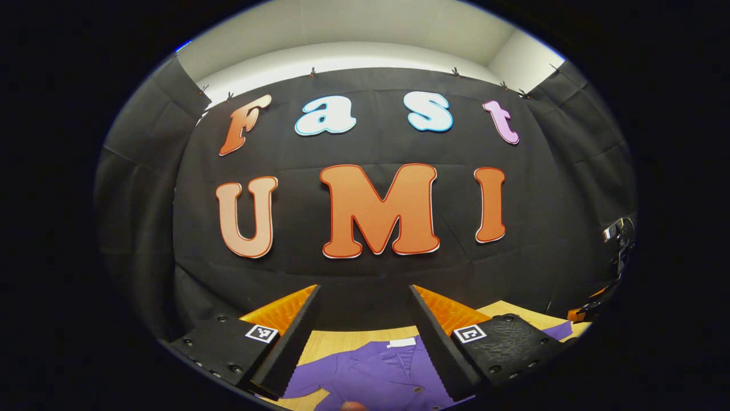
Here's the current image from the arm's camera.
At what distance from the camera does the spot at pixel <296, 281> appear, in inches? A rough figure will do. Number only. 22
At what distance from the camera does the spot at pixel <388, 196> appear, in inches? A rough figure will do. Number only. 22
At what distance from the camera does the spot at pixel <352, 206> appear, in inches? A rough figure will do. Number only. 22
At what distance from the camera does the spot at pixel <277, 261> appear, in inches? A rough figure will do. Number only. 22
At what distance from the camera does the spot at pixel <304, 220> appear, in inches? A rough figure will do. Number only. 22
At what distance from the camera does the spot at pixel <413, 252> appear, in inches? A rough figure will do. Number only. 22
